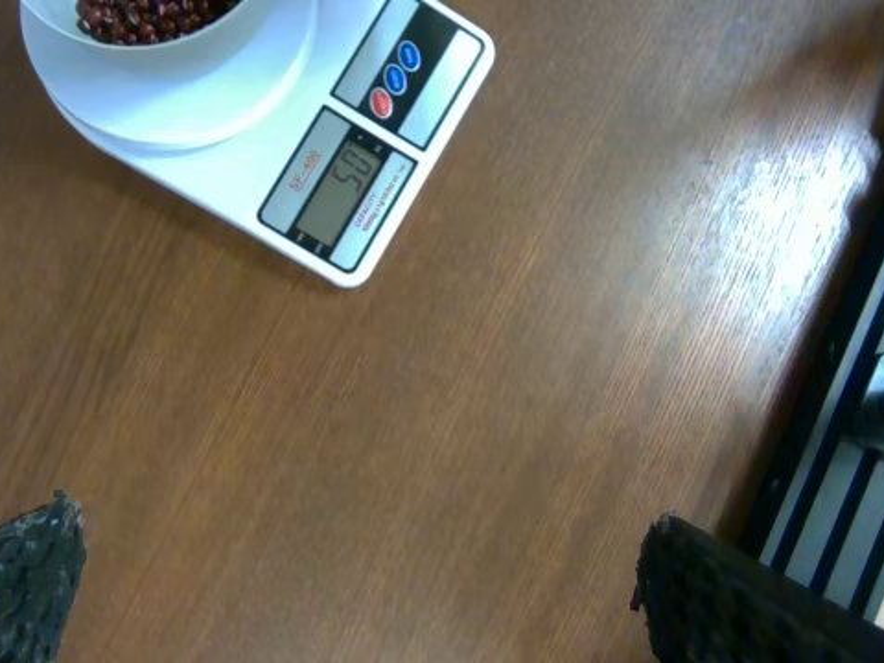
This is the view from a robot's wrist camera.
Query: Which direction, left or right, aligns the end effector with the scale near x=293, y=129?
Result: Left!
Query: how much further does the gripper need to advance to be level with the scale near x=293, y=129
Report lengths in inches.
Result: About 9.4in along the axis.
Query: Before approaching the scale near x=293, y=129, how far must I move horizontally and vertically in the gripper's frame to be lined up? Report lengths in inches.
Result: It's 1.5in to the left and 1.3in up in the gripper's frame.
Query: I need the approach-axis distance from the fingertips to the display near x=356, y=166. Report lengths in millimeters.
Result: 235mm from the fingertips.
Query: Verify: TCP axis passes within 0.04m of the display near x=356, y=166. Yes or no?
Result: yes
